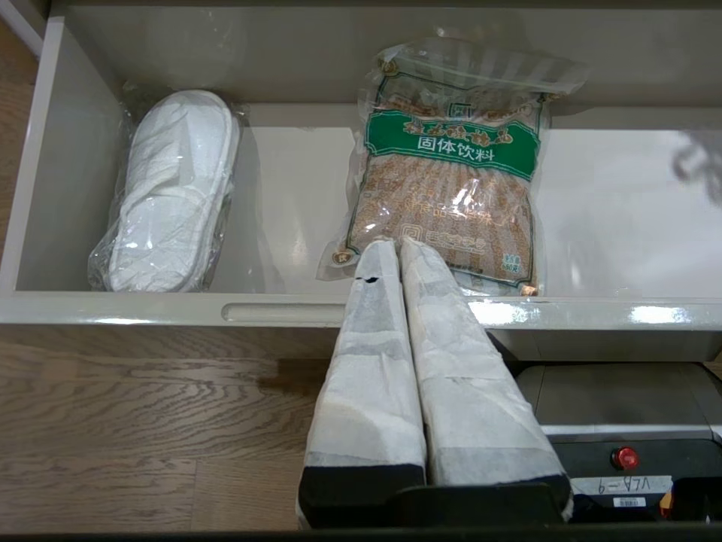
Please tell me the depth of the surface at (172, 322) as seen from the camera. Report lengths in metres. 0.316 m.
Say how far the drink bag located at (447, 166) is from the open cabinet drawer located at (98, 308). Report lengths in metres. 0.357 m.
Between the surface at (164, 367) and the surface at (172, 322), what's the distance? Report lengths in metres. 0.637 m.
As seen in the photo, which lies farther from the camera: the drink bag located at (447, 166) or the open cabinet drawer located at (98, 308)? The drink bag.
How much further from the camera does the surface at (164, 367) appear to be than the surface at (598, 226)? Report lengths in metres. 0.328 m.
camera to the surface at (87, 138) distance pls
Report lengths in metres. 0.481 m.
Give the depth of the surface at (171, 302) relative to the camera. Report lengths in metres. 0.317 m.
